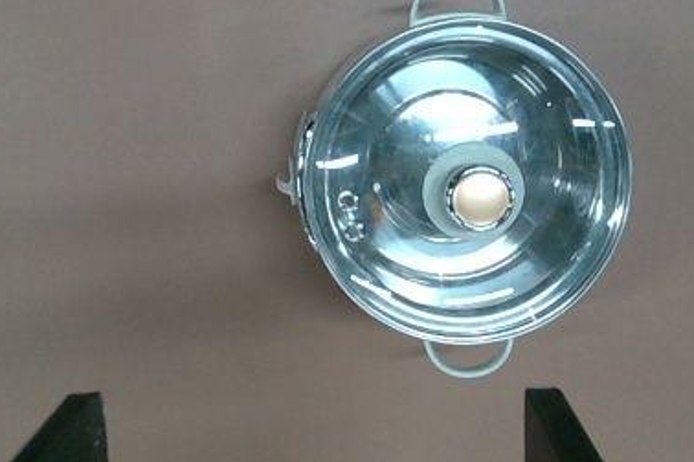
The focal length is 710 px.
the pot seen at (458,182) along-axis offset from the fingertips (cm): 31.0
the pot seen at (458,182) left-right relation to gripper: right
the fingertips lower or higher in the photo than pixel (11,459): higher
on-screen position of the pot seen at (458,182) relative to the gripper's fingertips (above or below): above
